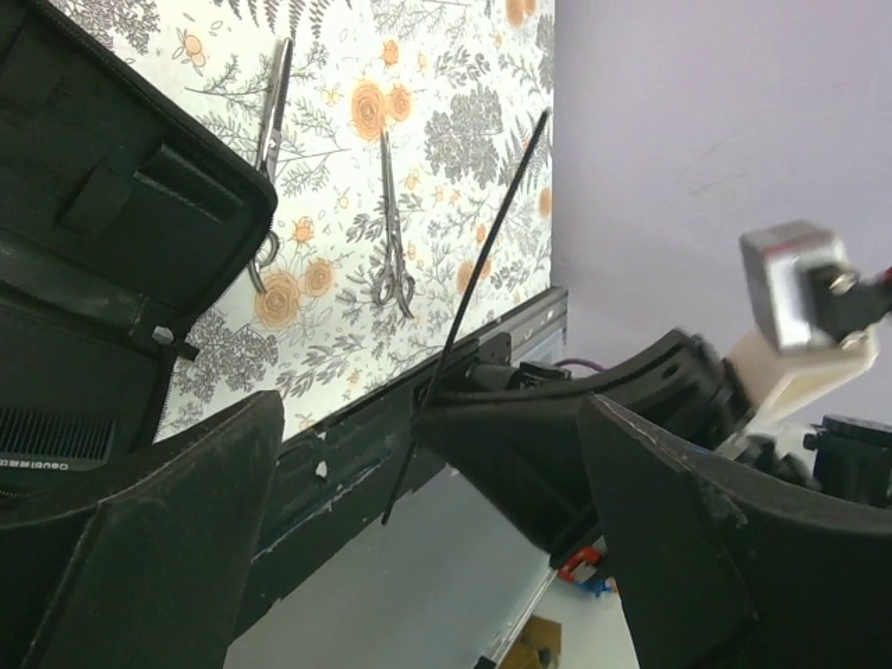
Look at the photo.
How far to the side of the end effector does the scissors near (392, 282) lie? Give it in mm.
Answer: Maybe 39mm to the left.
How far to the side of the end effector does the black case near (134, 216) lie? Give it in mm.
Answer: Maybe 152mm to the left.
570mm forward along the gripper axis — would that still leave it short of the scissors near (392, 282)? Answer yes or no.
Answer: No
How much more must the gripper move forward for its fingers to be level with the black case? Give it in mm.
Answer: It's 141mm.
